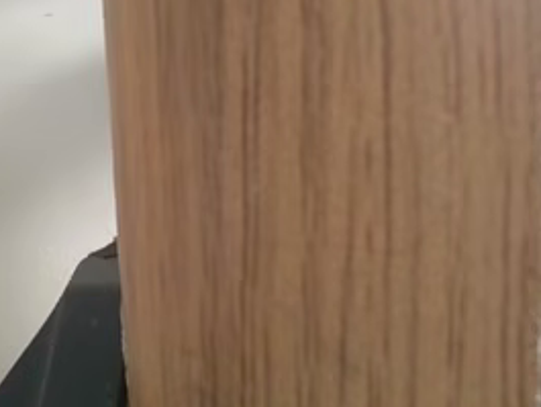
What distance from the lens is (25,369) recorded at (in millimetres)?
68

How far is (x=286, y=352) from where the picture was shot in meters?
0.06

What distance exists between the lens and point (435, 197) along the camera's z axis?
0.194 feet

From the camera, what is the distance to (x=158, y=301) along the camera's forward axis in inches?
2.32

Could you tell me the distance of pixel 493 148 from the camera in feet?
0.20

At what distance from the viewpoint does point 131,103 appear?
5.9 cm

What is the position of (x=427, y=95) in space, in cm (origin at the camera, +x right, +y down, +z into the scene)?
(1.1, -0.8, 5.9)

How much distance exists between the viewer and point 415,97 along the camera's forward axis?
0.06m

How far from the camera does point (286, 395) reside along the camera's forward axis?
0.195 feet

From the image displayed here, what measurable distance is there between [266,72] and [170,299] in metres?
0.02

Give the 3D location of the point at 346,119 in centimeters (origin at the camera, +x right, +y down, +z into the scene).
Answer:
(0.5, -0.6, 5.8)

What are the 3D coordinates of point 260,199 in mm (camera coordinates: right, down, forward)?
(-1, 0, 58)

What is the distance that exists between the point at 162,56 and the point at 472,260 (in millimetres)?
27

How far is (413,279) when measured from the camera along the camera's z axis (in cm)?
5.9
